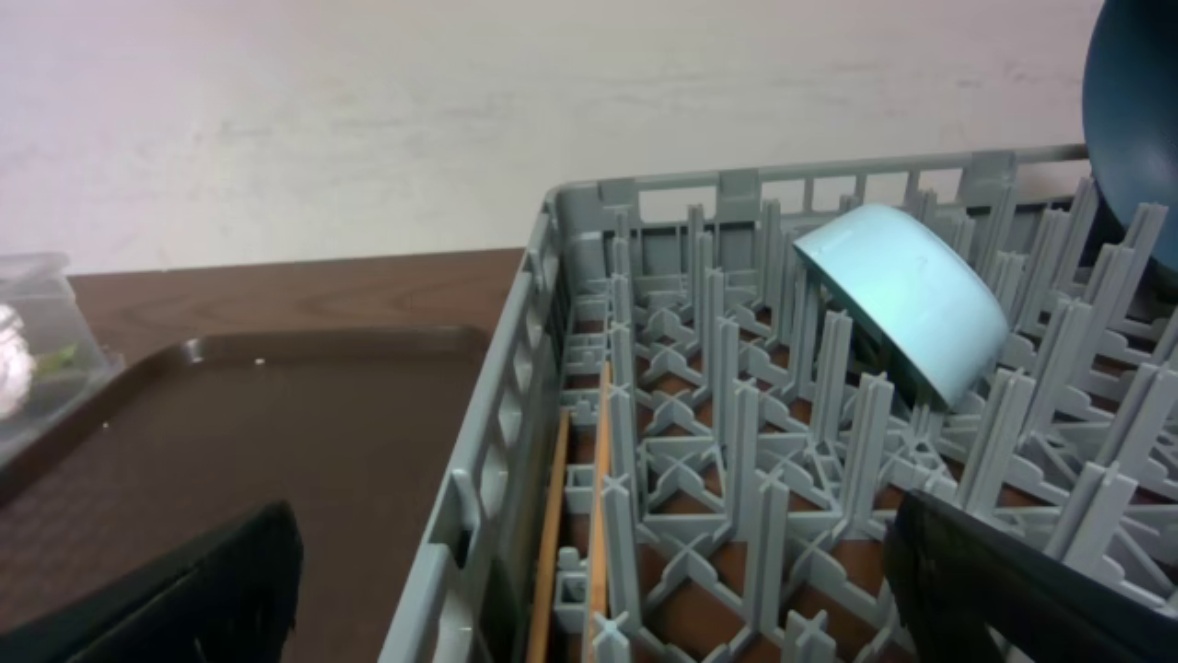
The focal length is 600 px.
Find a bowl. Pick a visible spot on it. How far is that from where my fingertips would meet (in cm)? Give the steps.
Where the fingertips would meet: pixel (582, 548), depth: about 9.5 cm
Bowl: pixel (912, 304), depth: about 27.5 cm
Ahead = object depth - fingertip depth = 27.5 - 9.5 = 18.0 cm
Right of the fingertips: about 15.2 cm
Down from the fingertips: about -4.6 cm
Total distance = sqrt(ahead^2 + right^2 + down^2) = sqrt(18.0^2 + 15.2^2 + (-4.6)^2) = 24.0 cm
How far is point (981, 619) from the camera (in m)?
0.069
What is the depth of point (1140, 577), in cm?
24.1
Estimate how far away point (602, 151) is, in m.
0.553
